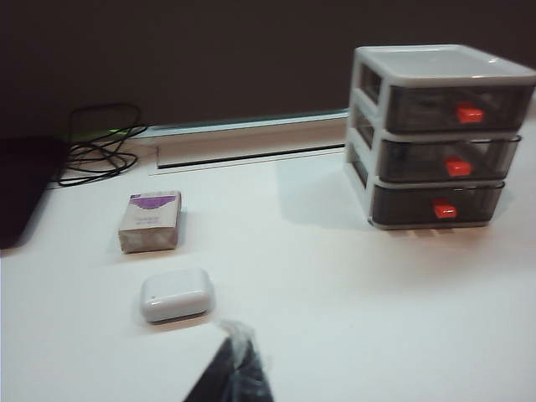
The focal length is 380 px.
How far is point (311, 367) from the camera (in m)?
0.270
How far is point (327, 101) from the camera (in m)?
0.695
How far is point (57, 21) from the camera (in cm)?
53.8
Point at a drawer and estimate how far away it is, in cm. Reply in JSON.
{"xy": [479, 159], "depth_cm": 37.0}
